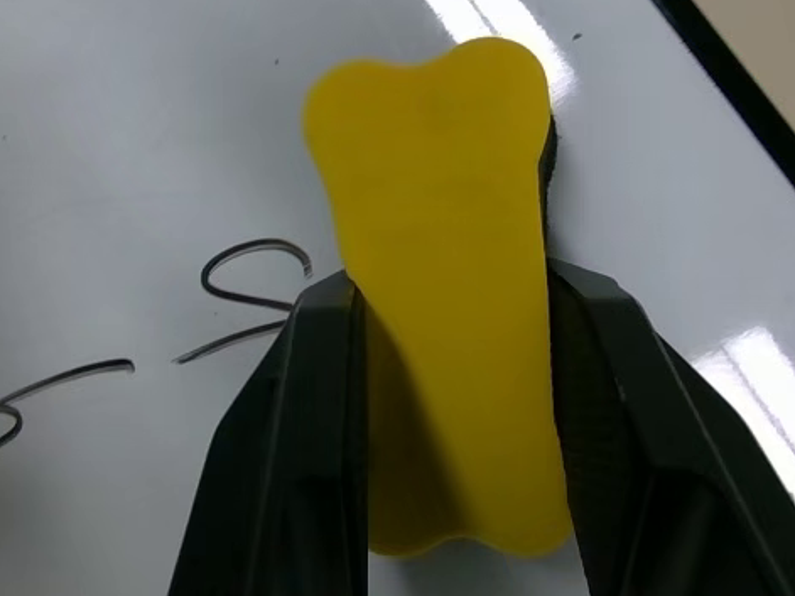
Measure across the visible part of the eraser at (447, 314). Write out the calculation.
Actual size ≈ 6.4 cm
Endpoints: (420, 65), (473, 538)
Size in the image = √((473 - 420)² + (538 - 65)²) = 476 px
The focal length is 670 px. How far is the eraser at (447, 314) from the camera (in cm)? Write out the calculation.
Distance from the camera = focal length × actual size / size in the image = 670 × 6.4 / 476 = 9.0 cm
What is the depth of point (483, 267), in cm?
8.7
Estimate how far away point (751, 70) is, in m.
0.100
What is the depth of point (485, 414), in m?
0.085
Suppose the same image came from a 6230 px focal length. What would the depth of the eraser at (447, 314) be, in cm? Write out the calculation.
Distance from the camera = focal length × actual size / size in the image = 6230 × 6.4 / 476 = 83.8 cm
